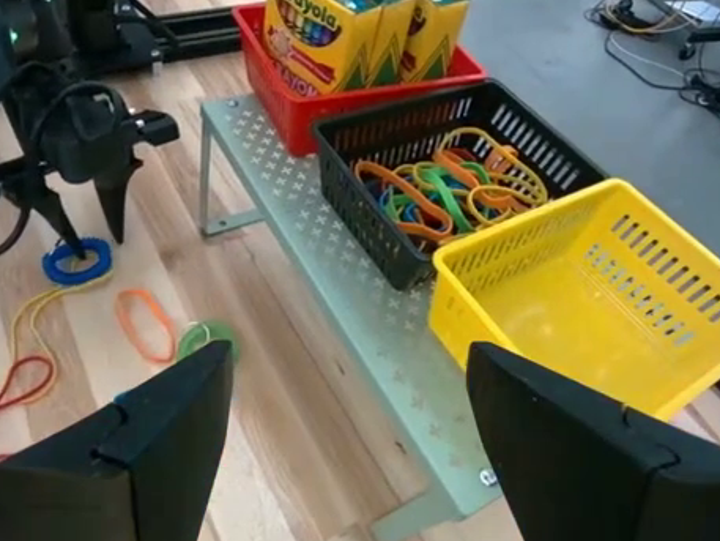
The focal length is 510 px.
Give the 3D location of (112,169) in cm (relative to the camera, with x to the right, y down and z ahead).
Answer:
(-19.4, -7.9, 38.3)

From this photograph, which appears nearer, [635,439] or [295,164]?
[635,439]

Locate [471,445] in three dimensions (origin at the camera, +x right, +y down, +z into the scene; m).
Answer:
(0.054, 0.086, 0.259)

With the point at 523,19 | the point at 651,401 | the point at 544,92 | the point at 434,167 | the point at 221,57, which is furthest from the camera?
the point at 523,19

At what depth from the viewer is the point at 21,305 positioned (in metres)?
0.385

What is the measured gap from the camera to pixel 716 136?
256.7 cm

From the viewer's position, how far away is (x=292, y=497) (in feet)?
1.154

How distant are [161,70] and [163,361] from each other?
39.6cm

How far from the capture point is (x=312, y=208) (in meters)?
0.331

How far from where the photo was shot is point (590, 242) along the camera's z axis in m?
0.342

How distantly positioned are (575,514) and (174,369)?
65 mm

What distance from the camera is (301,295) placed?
45.5 centimetres

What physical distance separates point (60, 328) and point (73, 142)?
0.501ft

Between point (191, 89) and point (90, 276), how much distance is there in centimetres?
29.2

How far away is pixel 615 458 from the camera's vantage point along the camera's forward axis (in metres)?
0.066

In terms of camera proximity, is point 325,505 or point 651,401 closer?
point 651,401

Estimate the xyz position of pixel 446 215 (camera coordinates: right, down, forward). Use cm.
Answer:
(5.1, -3.3, 31.3)

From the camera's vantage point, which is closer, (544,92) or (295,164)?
(295,164)

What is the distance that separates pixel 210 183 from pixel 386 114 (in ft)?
0.819

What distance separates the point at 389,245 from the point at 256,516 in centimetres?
20.7

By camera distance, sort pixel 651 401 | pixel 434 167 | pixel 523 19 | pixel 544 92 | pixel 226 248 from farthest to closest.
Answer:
1. pixel 523 19
2. pixel 544 92
3. pixel 226 248
4. pixel 434 167
5. pixel 651 401

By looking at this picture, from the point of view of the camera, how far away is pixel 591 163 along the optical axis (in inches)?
13.14

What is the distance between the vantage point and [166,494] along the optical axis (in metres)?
0.067
